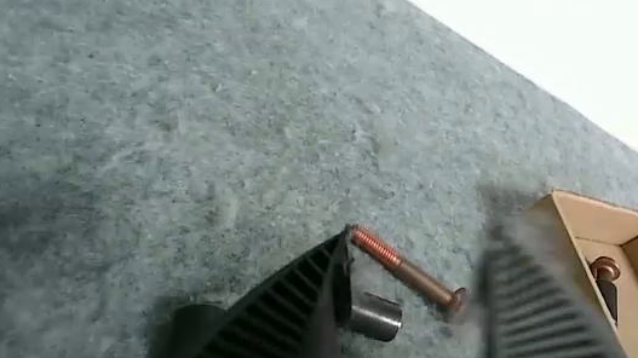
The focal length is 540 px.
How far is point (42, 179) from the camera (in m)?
0.19
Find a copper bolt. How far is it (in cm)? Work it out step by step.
Location: (449, 300)
Edge pixels: (359, 226), (460, 307)
Apparent size = √((460 − 359)² + (307 − 226)²) = 129 px
Physical size ≈ 6.4 cm
Depth = focal length × physical size ÷ apparent size = 540 × 6.4 ÷ 129 = 26.8 cm
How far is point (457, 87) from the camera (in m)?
0.43
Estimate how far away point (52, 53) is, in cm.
22.5
